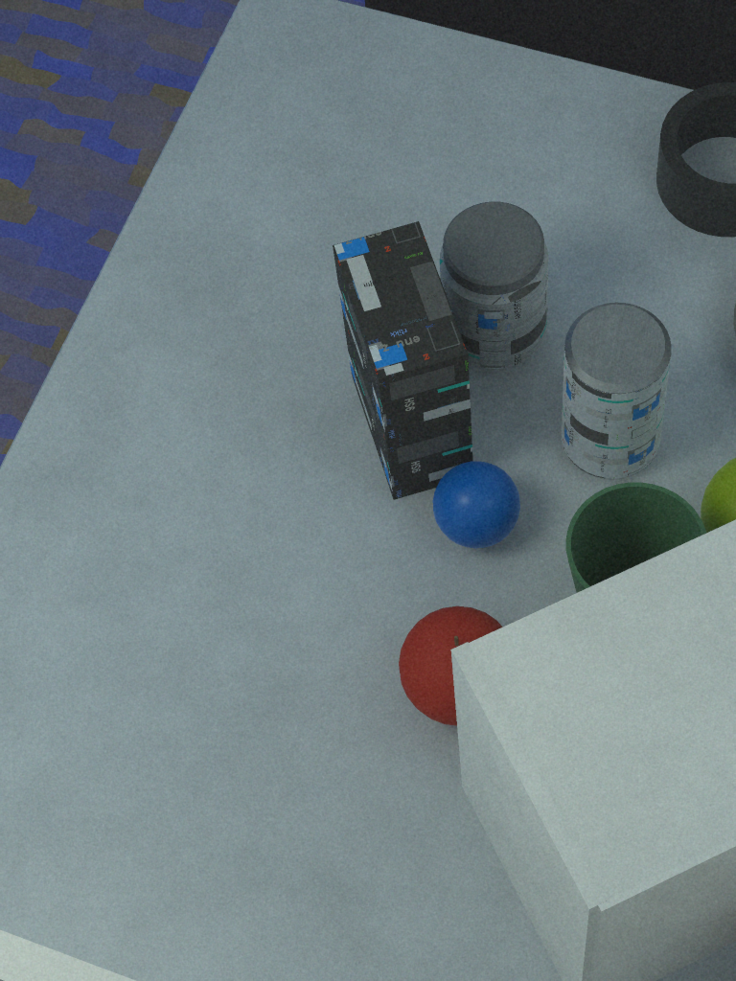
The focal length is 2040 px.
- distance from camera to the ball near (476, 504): 1.29 m
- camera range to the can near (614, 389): 1.25 m
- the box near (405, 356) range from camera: 1.22 m
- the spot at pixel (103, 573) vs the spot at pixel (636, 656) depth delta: 0.29 m
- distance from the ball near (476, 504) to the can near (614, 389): 0.12 m
